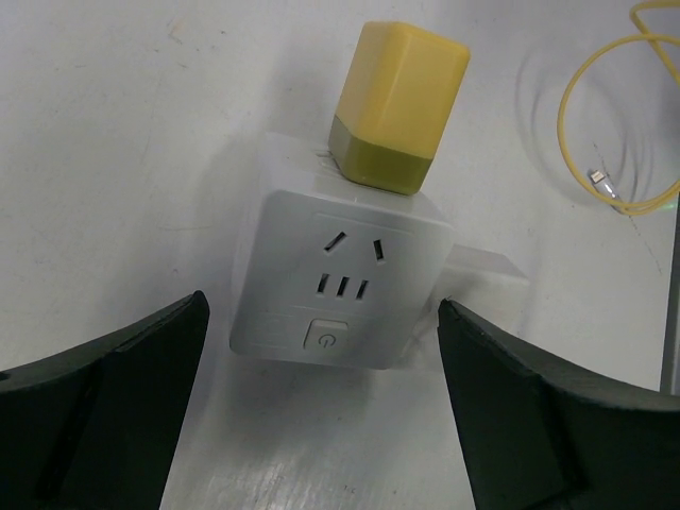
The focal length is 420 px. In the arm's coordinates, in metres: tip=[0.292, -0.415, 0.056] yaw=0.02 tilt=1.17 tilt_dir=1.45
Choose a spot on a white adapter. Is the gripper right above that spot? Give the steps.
White adapter: pixel (341, 259)
Where the gripper would land: (321, 307)
Offset right in the image ≈ -0.004 m
Offset up in the image ≈ 0.009 m
Image right, in the arm's axes = (cos(yaw), sin(yaw)) = (cos(0.02), sin(0.02)) = (1.000, 0.020)
Image up, in the arm's axes = (-sin(yaw), cos(yaw)) = (-0.020, 1.000)
Move = offset right × image right + offset up × image up = -0.004 × (1.000, 0.020) + 0.009 × (-0.020, 1.000) = (-0.004, 0.009) m
Goal = tip + move = (0.292, -0.415) + (-0.004, 0.009) = (0.288, -0.406) m
Distance to move = √((-0.004)² + 0.009²) = 0.010 m
Lined up (within 0.02 m)? 0.010 < 0.02, so yes
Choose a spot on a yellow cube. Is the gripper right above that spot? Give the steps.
Yellow cube: pixel (407, 69)
Where the gripper would land: (321, 307)
Offset right in the image ≈ 0.004 m
Offset up in the image ≈ 0.057 m
Image right, in the arm's axes = (cos(yaw), sin(yaw)) = (cos(0.02), sin(0.02)) = (1.000, 0.020)
Image up, in the arm's axes = (-sin(yaw), cos(yaw)) = (-0.020, 1.000)
Move = offset right × image right + offset up × image up = 0.004 × (1.000, 0.020) + 0.057 × (-0.020, 1.000) = (0.003, 0.057) m
Goal = tip + move = (0.292, -0.415) + (0.003, 0.057) = (0.295, -0.358) m
Distance to move = √(0.003² + 0.057²) = 0.057 m
Lined up (within 0.02 m)? 0.057 ≥ 0.02, so no
